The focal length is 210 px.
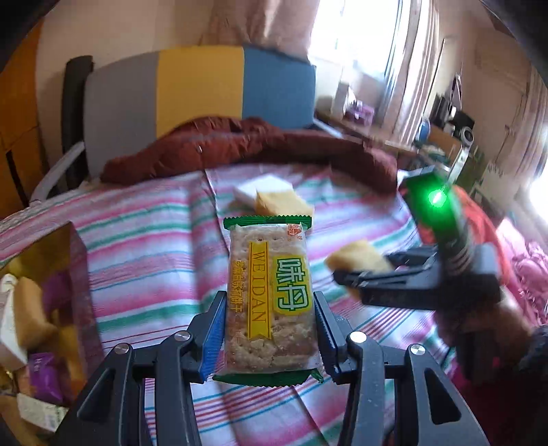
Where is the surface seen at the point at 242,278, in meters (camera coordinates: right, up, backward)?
(-0.015, -0.021, -0.111)

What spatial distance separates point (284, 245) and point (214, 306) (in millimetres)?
53

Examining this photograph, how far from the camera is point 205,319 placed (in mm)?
86

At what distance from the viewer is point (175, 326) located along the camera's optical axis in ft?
0.622

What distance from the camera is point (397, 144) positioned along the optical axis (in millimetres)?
1018

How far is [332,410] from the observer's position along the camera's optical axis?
14.3 centimetres

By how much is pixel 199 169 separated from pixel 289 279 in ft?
1.199

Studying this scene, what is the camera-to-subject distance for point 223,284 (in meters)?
0.230

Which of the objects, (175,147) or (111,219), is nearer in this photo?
(111,219)

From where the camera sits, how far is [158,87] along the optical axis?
2.105 ft

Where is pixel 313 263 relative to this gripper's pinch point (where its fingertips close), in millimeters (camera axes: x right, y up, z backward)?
(58, 2, -148)

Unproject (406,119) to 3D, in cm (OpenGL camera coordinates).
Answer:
(107.6, 93.9, -122.2)

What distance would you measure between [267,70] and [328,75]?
1.917 feet

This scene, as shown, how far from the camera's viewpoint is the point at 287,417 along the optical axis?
0.452 feet

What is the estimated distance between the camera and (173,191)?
0.353 metres

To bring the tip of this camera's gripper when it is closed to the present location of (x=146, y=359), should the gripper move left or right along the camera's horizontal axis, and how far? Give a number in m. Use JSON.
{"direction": "left", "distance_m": 0.047}

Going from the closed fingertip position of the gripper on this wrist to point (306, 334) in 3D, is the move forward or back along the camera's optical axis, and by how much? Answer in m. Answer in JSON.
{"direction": "back", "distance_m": 0.038}

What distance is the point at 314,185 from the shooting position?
1.422 feet

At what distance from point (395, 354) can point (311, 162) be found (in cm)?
51.5

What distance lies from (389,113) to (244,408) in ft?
6.193

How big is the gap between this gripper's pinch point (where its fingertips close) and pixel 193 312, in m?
0.122

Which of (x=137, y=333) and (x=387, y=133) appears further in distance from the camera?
(x=387, y=133)

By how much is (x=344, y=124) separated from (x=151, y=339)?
1270 mm

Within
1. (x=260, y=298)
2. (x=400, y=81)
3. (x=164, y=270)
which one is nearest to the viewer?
(x=260, y=298)

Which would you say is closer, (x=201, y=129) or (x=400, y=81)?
(x=201, y=129)

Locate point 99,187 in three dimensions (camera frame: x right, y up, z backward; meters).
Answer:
(-0.368, 0.111, -0.339)

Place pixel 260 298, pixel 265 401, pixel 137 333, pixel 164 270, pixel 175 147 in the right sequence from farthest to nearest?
pixel 175 147
pixel 164 270
pixel 137 333
pixel 265 401
pixel 260 298
